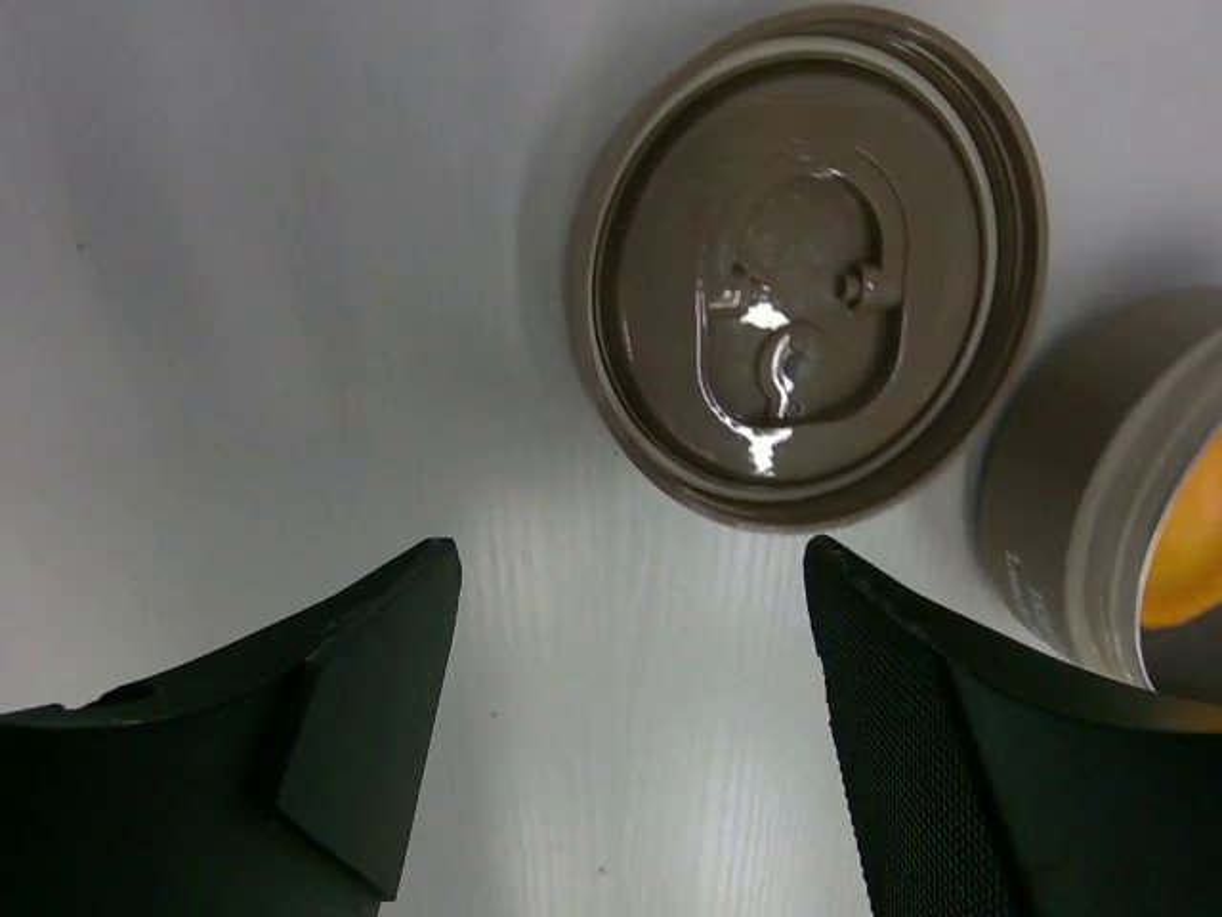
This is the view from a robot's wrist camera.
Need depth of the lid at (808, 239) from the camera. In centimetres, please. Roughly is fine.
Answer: approximately 18 centimetres
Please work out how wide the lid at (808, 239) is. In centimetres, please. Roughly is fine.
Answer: approximately 12 centimetres
